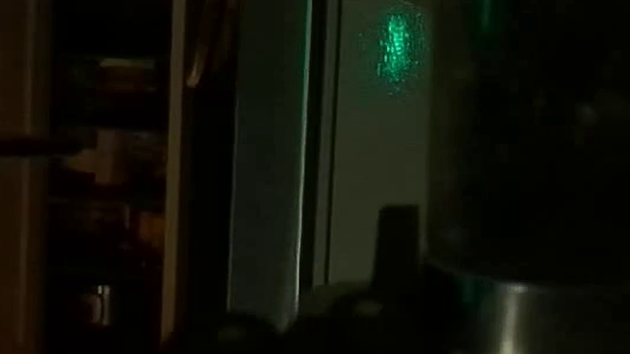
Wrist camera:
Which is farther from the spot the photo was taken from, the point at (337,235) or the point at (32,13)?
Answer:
The point at (32,13).
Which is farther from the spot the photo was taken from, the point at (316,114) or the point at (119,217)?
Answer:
The point at (119,217).
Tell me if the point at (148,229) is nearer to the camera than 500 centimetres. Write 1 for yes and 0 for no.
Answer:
1
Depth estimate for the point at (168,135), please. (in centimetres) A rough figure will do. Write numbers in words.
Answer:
Three hundred forty-four centimetres.
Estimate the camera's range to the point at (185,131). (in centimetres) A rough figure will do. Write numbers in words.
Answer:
Three hundred twenty-three centimetres.
